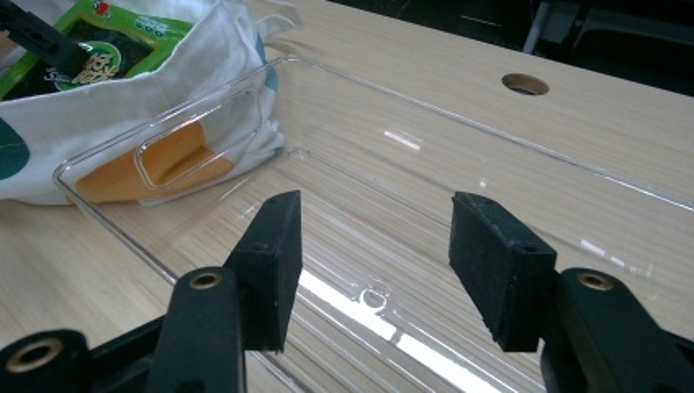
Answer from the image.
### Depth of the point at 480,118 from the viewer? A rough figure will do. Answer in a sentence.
The depth of the point at 480,118 is 33 cm.

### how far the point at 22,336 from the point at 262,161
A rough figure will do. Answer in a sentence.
The actual distance between the point at 22,336 and the point at 262,161 is close to 17 cm.

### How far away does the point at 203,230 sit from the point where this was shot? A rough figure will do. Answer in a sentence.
The camera sees the point at 203,230 at a depth of 23 cm.

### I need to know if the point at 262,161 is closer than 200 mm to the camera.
no

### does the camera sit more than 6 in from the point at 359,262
yes

